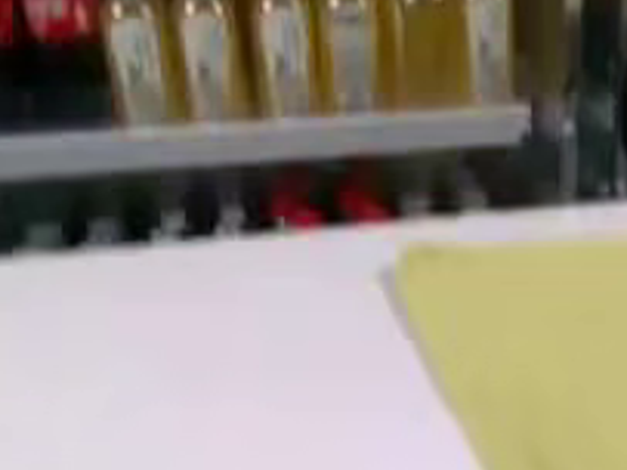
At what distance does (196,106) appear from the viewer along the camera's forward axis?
2.587 ft

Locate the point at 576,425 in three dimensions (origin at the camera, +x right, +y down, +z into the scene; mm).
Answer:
(91, 65, 340)

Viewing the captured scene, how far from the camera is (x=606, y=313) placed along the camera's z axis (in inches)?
15.88

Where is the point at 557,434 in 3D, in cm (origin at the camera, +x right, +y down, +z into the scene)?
(8.4, 6.8, 33.8)

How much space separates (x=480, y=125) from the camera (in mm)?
782

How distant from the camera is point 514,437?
0.34 metres

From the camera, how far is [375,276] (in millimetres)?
448

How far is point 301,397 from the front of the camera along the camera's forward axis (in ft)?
1.22

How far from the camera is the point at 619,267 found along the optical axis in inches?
17.23

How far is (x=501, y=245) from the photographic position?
46.8cm

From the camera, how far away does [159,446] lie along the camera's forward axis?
1.153 ft

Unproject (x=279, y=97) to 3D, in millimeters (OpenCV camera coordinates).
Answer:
(-20, -101, 791)
